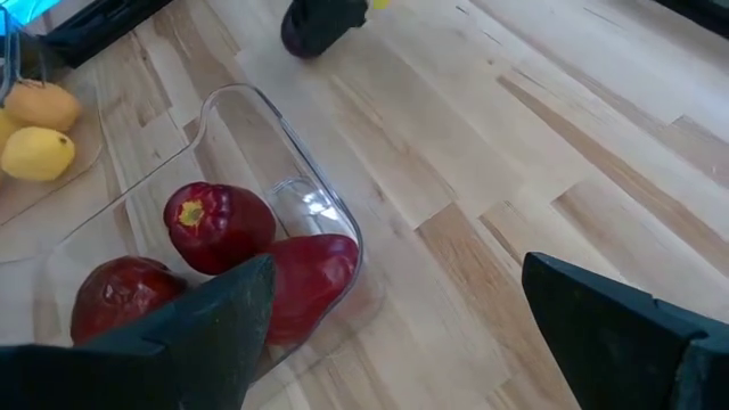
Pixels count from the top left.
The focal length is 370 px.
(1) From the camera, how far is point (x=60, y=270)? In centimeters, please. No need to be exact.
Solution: 37
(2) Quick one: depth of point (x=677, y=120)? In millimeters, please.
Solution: 264
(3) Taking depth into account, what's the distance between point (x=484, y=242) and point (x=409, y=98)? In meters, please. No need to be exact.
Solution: 0.15
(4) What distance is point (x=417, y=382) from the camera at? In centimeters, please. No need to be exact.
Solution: 24
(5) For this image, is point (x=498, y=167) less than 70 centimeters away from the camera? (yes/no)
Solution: yes
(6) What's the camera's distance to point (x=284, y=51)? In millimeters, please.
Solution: 401
